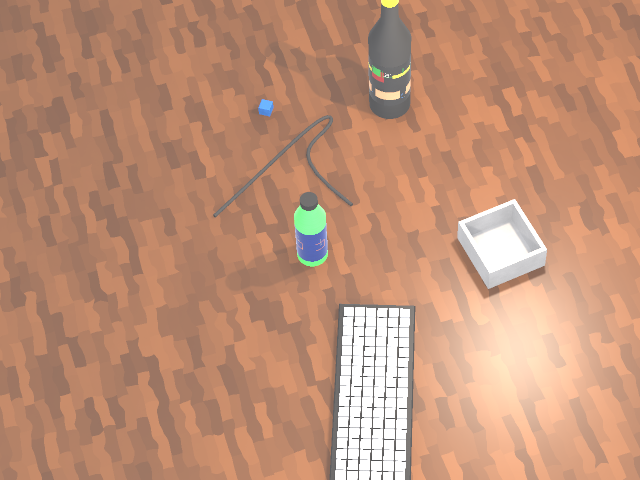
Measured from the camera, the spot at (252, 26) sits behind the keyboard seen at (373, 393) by 0.46 m.
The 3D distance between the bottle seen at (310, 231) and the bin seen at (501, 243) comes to 0.35 m.
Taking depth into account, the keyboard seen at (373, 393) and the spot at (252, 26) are 0.83 m apart.
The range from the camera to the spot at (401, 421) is 2.74 m.
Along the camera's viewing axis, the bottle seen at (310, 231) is 2.83 m out.
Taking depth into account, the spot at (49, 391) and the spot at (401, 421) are 0.59 m apart.
